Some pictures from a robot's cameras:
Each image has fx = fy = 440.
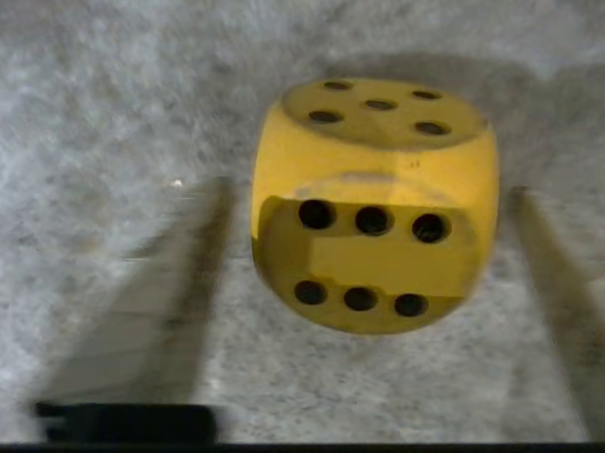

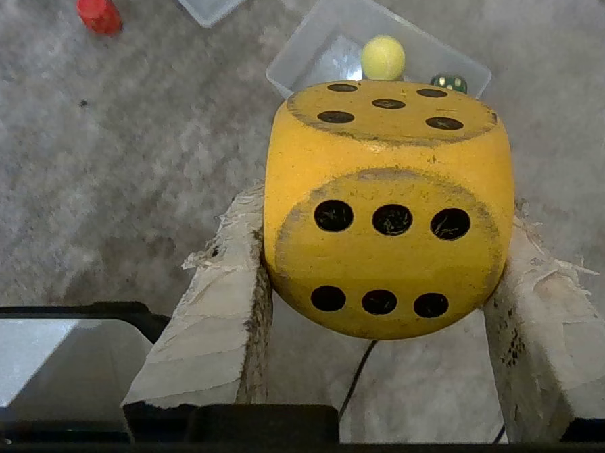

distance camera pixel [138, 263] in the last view 67.6 centimetres, roughly.
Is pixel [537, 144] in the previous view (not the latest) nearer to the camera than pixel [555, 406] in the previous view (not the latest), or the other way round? Pixel [537, 144] in the previous view (not the latest) is nearer.
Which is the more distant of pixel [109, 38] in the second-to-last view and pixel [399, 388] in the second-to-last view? Pixel [399, 388] in the second-to-last view is deeper.
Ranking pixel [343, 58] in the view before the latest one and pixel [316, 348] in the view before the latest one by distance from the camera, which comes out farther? Pixel [316, 348] in the view before the latest one is more distant.
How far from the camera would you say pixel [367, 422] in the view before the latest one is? 20.5 centimetres, roughly.
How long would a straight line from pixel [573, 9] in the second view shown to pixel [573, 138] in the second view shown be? The distance is about 21.4 centimetres.
